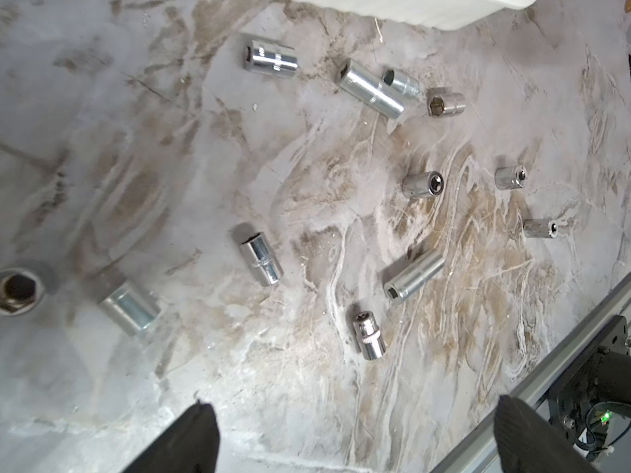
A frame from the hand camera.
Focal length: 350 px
estimated depth of the spot at x=347, y=322:
226 mm
distance between the spot at x=447, y=136 and the spot at x=65, y=140:
241 mm
camera range to the spot at x=445, y=241:
269 mm
direct distance the spot at x=554, y=366–the spot at x=347, y=322:
273 mm
camera distance difference the spot at x=488, y=197 vs the spot at x=65, y=140:
138 mm
